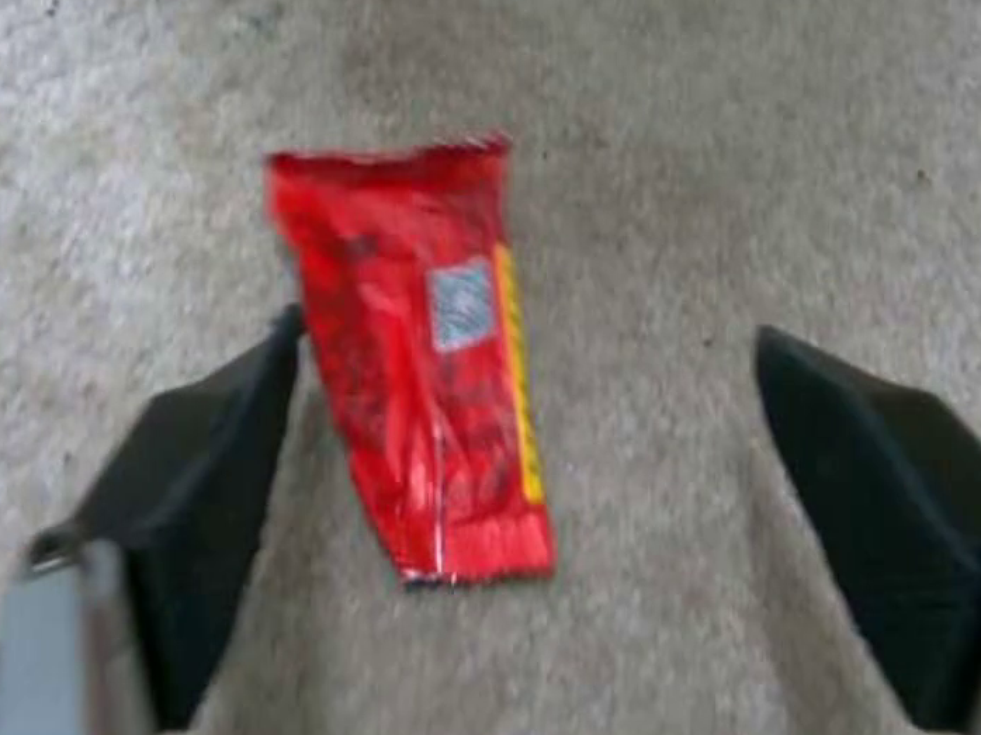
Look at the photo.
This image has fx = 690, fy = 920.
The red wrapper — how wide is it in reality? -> Around 39 mm.
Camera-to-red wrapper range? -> Around 141 mm.
